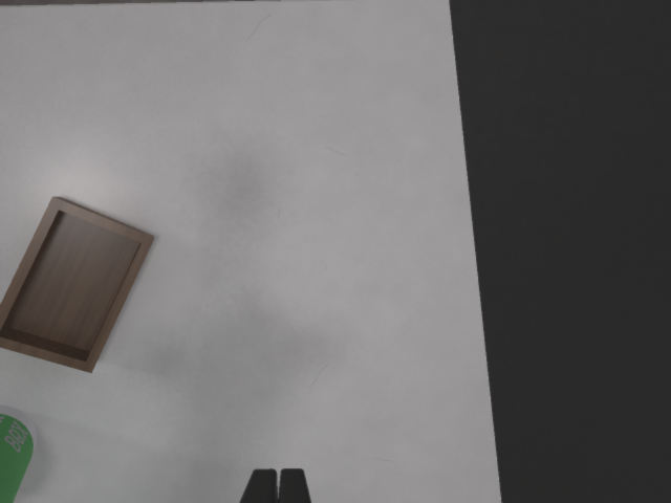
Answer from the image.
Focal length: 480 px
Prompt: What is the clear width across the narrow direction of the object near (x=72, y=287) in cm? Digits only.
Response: 5.9

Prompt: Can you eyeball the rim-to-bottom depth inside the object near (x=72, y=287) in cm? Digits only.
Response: 2.6

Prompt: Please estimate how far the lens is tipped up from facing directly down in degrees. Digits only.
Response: 23

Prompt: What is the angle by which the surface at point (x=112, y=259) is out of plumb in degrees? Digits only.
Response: 90

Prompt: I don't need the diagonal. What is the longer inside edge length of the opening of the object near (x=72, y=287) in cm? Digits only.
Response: 9.6

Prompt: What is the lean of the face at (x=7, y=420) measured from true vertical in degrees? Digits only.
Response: 0

